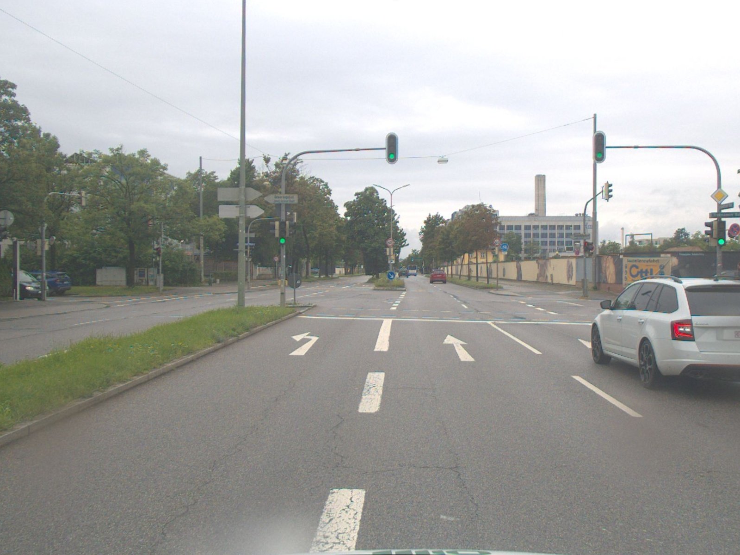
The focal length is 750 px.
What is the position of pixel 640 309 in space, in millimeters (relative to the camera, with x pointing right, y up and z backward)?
(4071, -461, -11113)

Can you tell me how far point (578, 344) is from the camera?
1587cm

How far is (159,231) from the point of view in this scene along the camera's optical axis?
5629 centimetres

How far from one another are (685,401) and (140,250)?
58.8 meters

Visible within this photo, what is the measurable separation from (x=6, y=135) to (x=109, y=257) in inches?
1259

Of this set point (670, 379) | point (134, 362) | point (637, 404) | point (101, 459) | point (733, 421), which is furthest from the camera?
point (134, 362)

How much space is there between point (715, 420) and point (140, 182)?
54.1 m

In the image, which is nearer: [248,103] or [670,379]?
[670,379]

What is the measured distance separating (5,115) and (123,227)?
74.6ft

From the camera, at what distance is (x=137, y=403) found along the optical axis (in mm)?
8346

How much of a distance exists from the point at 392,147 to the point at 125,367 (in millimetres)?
18772

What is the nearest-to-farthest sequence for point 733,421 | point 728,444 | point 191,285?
point 728,444
point 733,421
point 191,285

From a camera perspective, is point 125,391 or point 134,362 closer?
point 125,391

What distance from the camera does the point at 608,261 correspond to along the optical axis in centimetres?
4811

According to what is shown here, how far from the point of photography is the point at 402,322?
71.1 ft

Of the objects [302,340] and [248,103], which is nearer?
[302,340]

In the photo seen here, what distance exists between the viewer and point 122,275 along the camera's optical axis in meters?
67.3

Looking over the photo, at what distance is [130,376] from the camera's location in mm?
9578

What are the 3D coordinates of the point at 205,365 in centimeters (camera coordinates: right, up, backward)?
(-256, -130, -1172)

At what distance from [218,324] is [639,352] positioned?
28.9ft

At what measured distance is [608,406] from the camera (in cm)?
866

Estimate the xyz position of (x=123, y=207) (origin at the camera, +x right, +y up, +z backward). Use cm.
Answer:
(-1862, 506, -5701)

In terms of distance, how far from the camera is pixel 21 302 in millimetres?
36594
